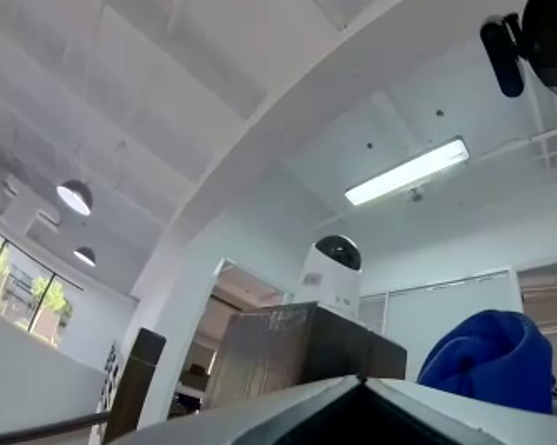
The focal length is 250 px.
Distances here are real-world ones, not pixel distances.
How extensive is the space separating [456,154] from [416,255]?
56.82 inches

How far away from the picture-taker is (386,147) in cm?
280.0

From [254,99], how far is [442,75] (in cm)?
186.4

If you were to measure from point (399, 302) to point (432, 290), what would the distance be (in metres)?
0.434

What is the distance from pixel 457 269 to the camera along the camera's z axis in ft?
7.131

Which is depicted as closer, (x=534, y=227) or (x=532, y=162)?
(x=534, y=227)

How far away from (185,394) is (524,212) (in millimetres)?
5158

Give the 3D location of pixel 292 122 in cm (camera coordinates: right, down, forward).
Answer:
(4.9, -45.1, 113.6)

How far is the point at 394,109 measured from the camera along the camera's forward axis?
2.344 m

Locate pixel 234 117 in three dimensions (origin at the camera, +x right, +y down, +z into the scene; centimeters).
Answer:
(-48.2, -107.3, 264.9)

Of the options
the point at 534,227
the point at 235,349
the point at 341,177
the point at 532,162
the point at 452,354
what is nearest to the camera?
the point at 452,354

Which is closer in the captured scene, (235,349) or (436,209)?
(235,349)

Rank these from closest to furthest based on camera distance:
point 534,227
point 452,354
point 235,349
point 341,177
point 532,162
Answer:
point 452,354 → point 235,349 → point 534,227 → point 532,162 → point 341,177

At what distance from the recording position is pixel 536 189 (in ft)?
6.077

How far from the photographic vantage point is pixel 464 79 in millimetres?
1848

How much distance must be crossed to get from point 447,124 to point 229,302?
168.58 inches

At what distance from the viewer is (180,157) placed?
3.220 meters

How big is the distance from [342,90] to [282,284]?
2803 millimetres

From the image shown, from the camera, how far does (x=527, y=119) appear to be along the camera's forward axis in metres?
1.709

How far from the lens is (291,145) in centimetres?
124.1

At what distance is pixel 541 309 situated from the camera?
5.072 ft

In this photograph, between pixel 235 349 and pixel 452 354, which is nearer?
pixel 452 354

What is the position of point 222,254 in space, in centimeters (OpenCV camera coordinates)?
(-67.4, 36.8, 311.8)
